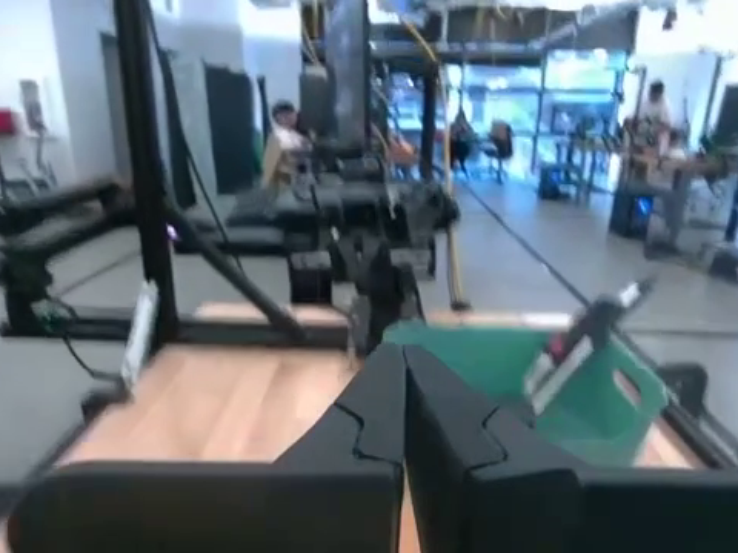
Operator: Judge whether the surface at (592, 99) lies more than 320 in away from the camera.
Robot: Nope.
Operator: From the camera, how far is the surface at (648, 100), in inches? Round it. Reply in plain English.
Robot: The camera sees the surface at (648, 100) at a depth of 188 in.
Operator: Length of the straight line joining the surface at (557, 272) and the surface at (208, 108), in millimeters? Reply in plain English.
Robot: In the real scene, the surface at (557, 272) and the surface at (208, 108) are separated by 3503 mm, point to point.
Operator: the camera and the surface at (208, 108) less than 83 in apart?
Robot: Nope.
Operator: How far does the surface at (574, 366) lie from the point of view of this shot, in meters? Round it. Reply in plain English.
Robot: From the lens, the surface at (574, 366) is about 0.59 m away.
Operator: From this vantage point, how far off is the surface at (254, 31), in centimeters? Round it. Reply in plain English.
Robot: The camera sees the surface at (254, 31) at a depth of 492 cm.
